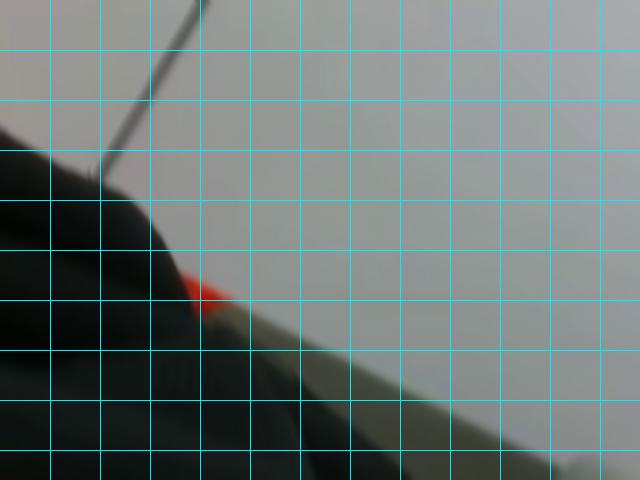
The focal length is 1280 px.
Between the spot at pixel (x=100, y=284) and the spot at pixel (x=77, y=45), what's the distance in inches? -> 10.2 in
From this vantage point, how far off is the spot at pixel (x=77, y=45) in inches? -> 15.1 in
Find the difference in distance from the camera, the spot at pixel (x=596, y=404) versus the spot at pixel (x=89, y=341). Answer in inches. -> 13.3 in
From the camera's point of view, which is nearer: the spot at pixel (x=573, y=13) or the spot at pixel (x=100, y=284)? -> The spot at pixel (x=100, y=284)
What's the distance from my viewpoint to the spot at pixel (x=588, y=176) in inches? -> 18.1 in
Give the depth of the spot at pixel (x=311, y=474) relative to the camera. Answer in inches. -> 5.5 in
